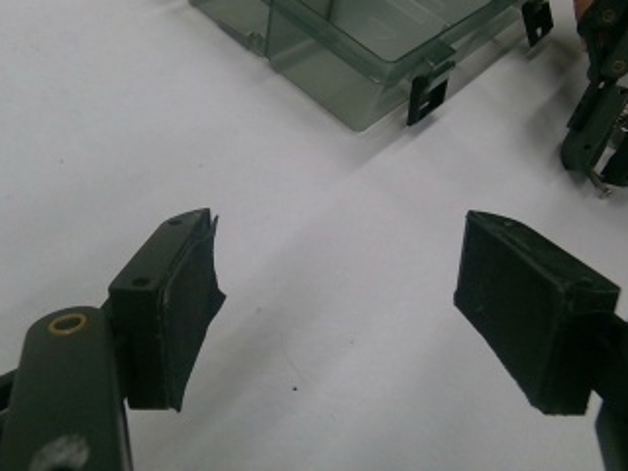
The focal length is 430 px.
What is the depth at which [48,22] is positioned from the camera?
199mm

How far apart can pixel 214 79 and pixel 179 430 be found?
15.4 centimetres

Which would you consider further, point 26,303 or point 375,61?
point 375,61

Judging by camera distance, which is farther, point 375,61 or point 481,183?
point 481,183

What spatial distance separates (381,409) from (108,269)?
10.4 cm

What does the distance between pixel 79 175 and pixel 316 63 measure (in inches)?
4.36

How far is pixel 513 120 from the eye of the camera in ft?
0.768

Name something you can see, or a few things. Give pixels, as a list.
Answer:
- organiser box (369,50)

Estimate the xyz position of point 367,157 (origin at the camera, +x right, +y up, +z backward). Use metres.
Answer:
(0.025, 0.036, -0.197)

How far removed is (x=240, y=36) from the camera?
216 mm

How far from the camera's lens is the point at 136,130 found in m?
0.177

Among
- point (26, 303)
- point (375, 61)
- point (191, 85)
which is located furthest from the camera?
point (191, 85)

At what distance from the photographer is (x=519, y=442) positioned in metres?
0.146

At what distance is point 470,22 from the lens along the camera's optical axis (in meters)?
0.202

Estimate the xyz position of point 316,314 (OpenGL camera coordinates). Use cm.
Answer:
(0.1, -2.8, -15.3)

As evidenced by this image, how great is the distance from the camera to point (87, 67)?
0.622 feet

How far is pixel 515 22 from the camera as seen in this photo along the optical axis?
11.17 inches

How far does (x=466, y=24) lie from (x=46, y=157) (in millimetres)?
191
